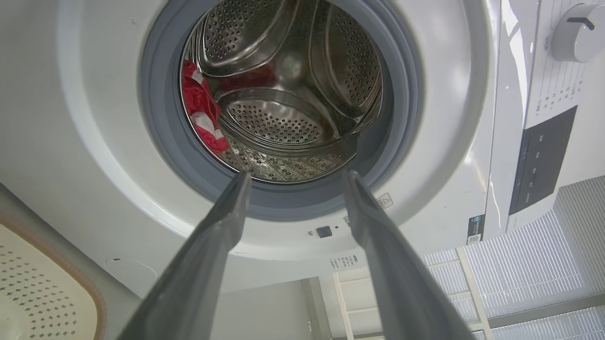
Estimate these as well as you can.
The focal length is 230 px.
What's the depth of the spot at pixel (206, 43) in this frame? Approximately 60.6 centimetres
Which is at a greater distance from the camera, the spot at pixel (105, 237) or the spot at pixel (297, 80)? The spot at pixel (297, 80)
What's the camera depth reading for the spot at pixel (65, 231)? Approximately 39.4 centimetres
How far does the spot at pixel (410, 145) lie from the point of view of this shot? Approximately 31.0 centimetres
